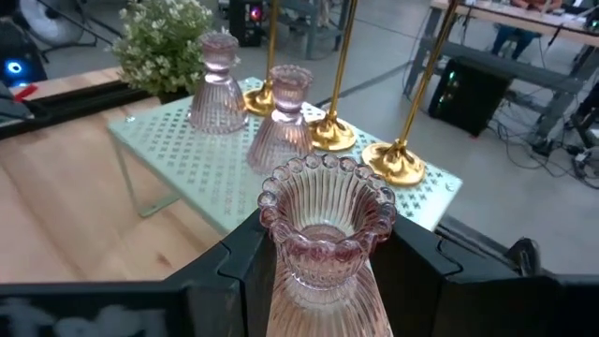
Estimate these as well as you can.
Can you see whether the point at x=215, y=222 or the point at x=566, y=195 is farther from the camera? It's the point at x=566, y=195.
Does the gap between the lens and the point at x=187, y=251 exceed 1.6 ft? no
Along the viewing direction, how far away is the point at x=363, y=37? Approximately 13.7 ft.
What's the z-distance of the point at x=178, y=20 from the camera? I'd estimate 1.4 ft.
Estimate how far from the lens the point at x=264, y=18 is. 11.6 ft or so.
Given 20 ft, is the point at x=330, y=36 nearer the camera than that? yes
